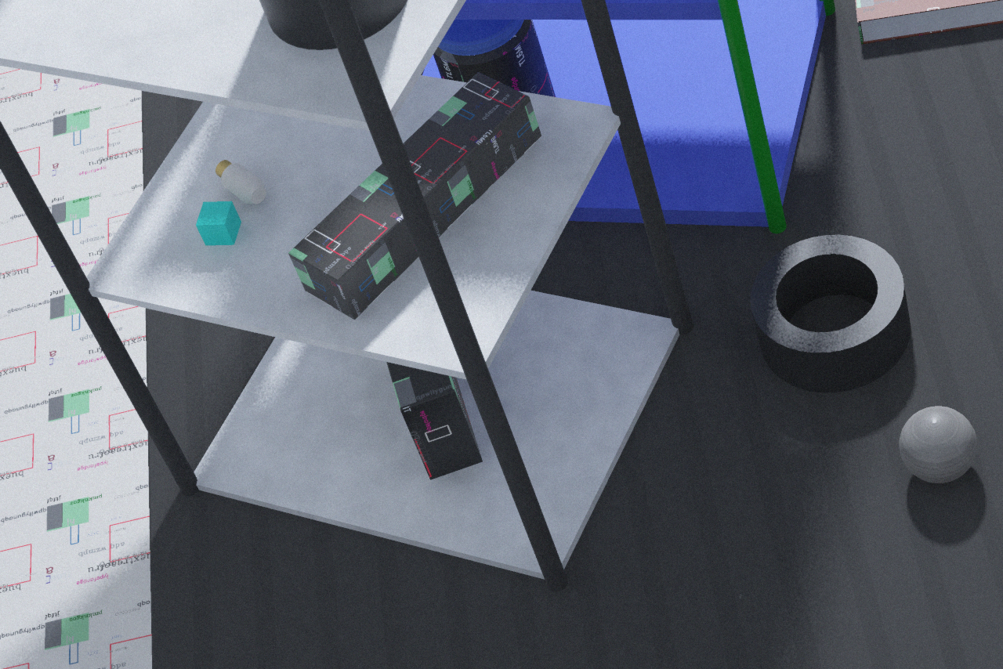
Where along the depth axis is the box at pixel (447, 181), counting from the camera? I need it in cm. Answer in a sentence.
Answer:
From the look of it, the box at pixel (447, 181) is 167 centimeters from the camera.
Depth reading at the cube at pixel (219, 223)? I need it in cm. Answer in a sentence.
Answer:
The cube at pixel (219, 223) sits 171 centimeters from the camera.
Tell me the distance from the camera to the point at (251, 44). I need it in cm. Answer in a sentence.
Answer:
Seen from the camera, the point at (251, 44) lies at a depth of 150 centimeters.
